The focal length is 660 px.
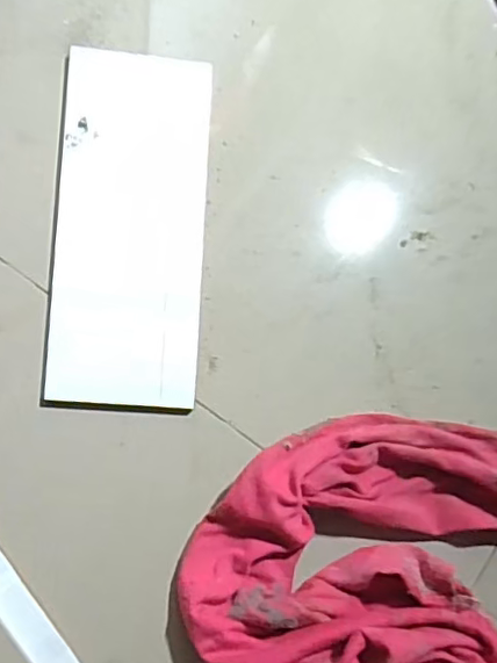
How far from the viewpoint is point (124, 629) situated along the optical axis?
397 mm

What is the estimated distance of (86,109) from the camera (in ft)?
1.548

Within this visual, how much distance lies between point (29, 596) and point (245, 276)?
0.845 ft

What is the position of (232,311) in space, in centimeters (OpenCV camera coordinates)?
(-1.2, -1.2, 46.4)

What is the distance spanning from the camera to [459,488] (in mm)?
442

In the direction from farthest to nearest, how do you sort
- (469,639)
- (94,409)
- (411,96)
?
1. (411,96)
2. (94,409)
3. (469,639)

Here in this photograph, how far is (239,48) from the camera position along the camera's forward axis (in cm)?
51.0

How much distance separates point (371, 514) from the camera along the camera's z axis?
42.5cm

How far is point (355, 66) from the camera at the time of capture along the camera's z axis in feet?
1.694

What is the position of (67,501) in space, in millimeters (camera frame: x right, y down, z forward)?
(-118, 111, 411)

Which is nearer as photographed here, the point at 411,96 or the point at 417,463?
the point at 417,463

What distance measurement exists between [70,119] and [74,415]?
0.670ft

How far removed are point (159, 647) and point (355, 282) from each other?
0.285m

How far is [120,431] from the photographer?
42.5cm

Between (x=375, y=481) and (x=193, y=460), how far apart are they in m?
0.124

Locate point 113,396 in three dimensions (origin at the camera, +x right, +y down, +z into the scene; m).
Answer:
(-0.090, 0.044, 0.428)

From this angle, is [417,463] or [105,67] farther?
[105,67]

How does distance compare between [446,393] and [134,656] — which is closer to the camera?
[134,656]

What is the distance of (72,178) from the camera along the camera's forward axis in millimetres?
461

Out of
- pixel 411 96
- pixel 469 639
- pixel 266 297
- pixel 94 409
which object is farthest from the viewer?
pixel 411 96

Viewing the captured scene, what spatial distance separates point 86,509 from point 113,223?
195 mm

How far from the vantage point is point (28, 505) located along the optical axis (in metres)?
0.405

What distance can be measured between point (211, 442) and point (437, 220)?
0.234m
